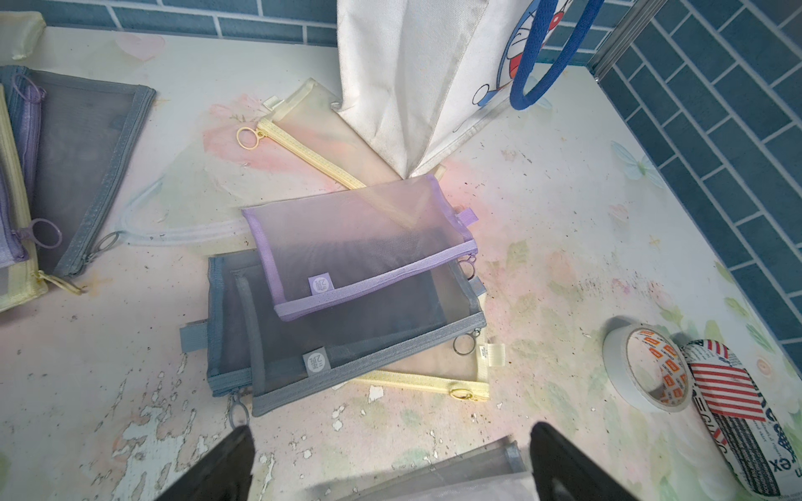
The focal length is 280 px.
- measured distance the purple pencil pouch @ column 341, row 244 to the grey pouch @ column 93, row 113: 30 cm
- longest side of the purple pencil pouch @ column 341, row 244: 22 cm
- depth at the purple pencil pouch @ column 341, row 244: 31 cm
